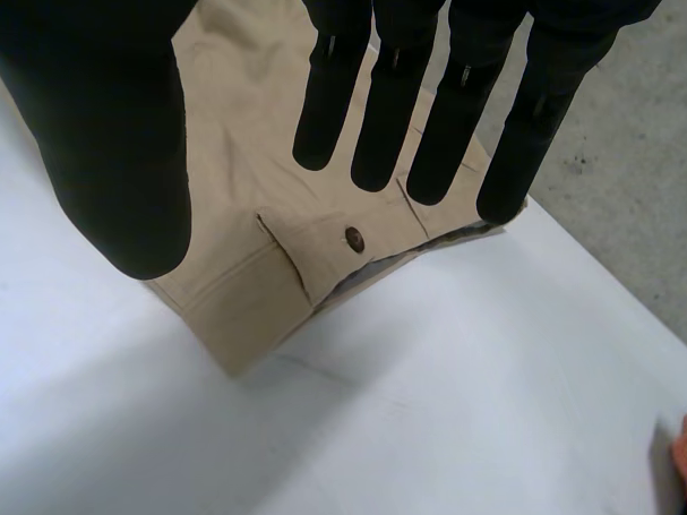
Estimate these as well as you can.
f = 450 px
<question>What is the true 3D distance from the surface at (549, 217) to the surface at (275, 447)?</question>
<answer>Somewhere around 54.4 centimetres.</answer>
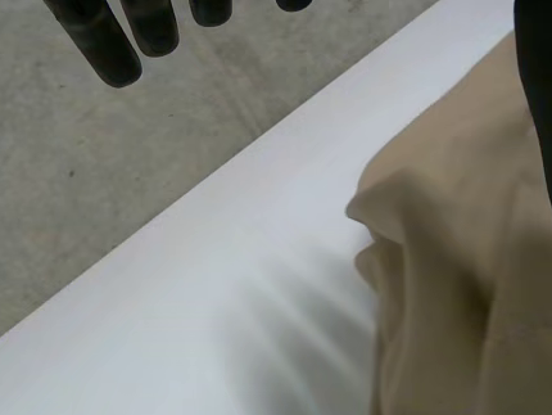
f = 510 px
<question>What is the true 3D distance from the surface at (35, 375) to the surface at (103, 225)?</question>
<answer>Somewhere around 21.1 centimetres.</answer>
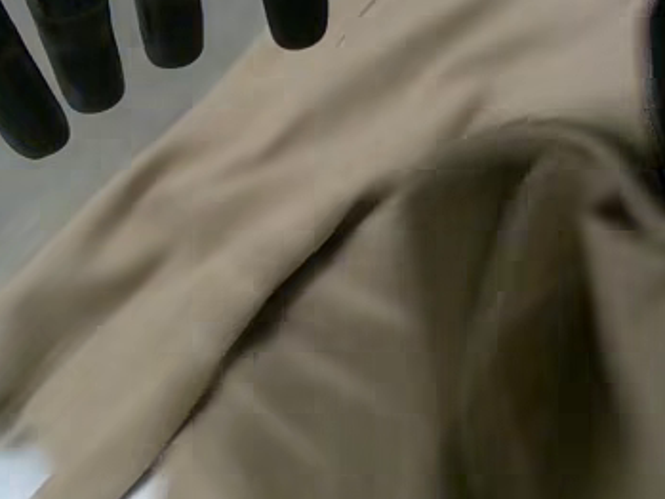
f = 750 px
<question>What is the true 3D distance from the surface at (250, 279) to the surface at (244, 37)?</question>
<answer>Somewhere around 44.0 centimetres.</answer>
